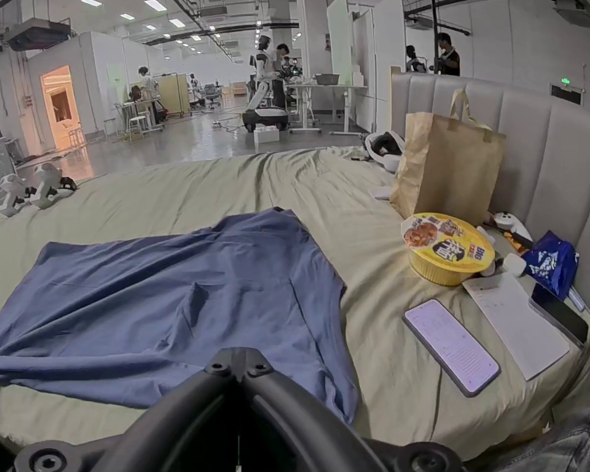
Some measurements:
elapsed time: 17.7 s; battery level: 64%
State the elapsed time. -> 17.7 s
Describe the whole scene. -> A bed with a padded grey headboard stands in a large, bright indoor workspace, with a blue cloth spread over its sheet and assorted items gathered on the right side. Black gripper parts reach in from the bottom edge. People, tables and equipment are visible farther back.
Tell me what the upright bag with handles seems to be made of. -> It seems to be made of brown paper.
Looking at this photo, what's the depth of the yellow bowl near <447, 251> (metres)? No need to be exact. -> 0.4 meters
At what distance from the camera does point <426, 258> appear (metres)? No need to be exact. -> 0.4 meters
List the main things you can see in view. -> I can see a bed with a pale green sheet, a blue cloth, a paper bag, a yellow tub, phones, a sheet of paper, a dark blue packet, and people and tables in the background.
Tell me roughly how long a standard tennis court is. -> A standard tennis court is about 23.8 metres (78 feet) long.
